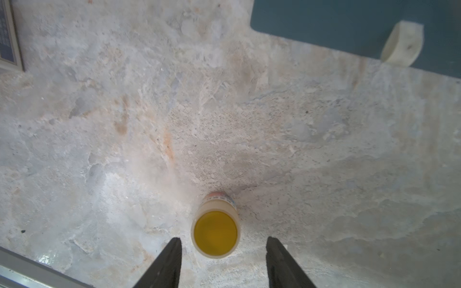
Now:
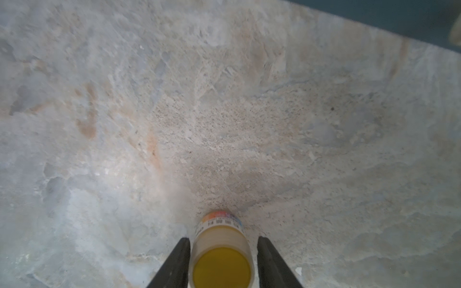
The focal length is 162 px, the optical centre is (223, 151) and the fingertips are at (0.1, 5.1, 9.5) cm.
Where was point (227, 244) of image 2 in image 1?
[220, 208]
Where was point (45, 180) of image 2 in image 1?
[89, 166]
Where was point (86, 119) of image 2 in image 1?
[120, 121]
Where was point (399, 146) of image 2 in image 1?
[366, 141]
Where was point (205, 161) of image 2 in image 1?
[207, 153]
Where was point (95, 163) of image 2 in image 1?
[125, 153]
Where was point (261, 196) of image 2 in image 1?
[251, 181]
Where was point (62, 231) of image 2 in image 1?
[97, 206]
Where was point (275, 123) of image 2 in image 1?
[261, 123]
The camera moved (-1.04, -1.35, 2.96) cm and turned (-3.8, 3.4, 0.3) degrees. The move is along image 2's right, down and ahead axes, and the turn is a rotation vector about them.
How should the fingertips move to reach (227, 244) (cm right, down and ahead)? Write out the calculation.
In image 1: (220, 208)
Lens distortion: small
With the camera's turn undone = (220, 208) rotated by (3.8, -3.4, -0.3) degrees = (211, 196)
Parallax in y = 196 - 244 = -48 px
Pixels from centre = 196 - 151 = 45 px
Depth = (focal length * move down - pixels from centre * move ahead) / parallax = (162 * (-1.35) - 45 * 2.96) / (-48) = (-218.7 - 133.2) / (-48) = -351.9 / (-48) = 7.3 cm
Right of the camera: about 0.2 cm
Down from the camera: about 3.9 cm
Offset = (right, down, depth) - fingertips = (0.2, 3.9, 7.3) - (0.1, 5.1, 9.5) = (0.1, -1.2, -2.2) cm
Would closing now pinch that exact spot? no
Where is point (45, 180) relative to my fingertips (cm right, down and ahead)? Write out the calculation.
In image 1: (89, 166)
Lens distortion: small
With the camera's turn undone = (89, 166) rotated by (3.8, -3.4, -0.3) degrees = (73, 156)
Parallax in x = 73 - 45 = 28 px
Pixels from centre = 73 - 223 = -150 px
Depth = (focal length * move right - pixels from centre * move ahead) / parallax = (162 * (-1.04) - (-150) * 2.96) / 28 = (-168.48 - (-444)) / 28 = 275.52 / 28 = 9.8 cm
Right of the camera: about -10.8 cm
Down from the camera: about 1.6 cm
Offset = (right, down, depth) - fingertips = (-10.8, 1.6, 9.8) - (0.1, 5.1, 9.5) = (-10.9, -3.5, 0.3) cm
Would closing now pinch that exact spot? no
